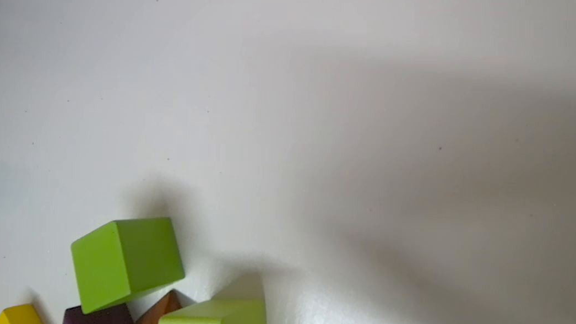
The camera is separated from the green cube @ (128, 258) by 15.3 centimetres.
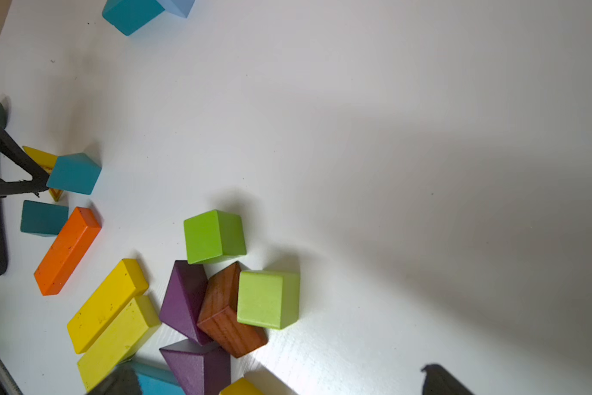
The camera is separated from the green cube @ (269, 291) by 17.2 centimetres.
